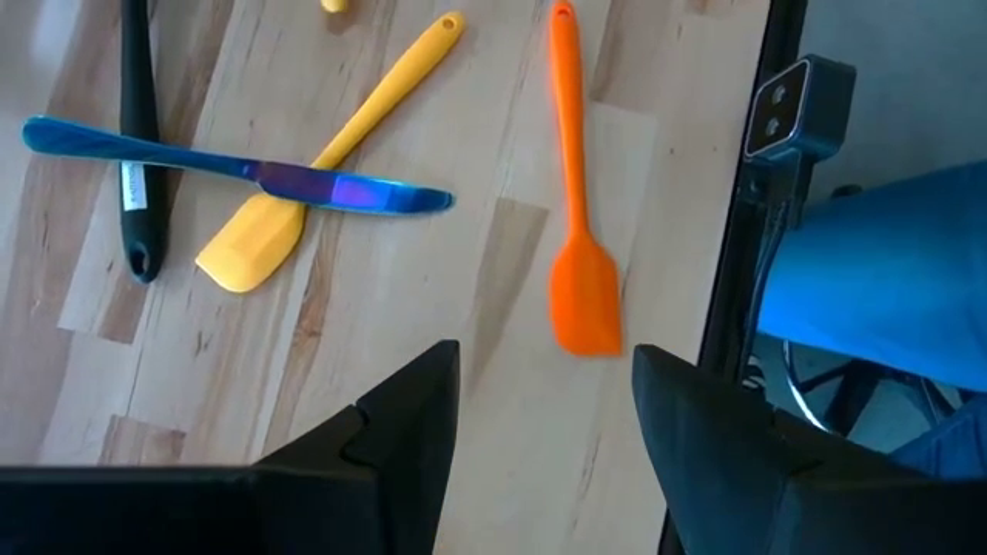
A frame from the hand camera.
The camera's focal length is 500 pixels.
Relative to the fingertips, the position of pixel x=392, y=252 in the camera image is higher.
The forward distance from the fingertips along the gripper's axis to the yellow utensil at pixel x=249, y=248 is 17.2 centimetres.
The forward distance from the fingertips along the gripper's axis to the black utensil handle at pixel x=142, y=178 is 18.0 centimetres.
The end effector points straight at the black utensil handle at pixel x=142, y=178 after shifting 20.8 centimetres left and 1.6 centimetres up.
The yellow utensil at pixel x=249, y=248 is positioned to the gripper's left.
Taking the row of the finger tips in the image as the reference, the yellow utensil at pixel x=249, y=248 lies above it.
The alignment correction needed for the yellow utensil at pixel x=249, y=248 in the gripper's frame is 15.1 centimetres left and 2.3 centimetres down.
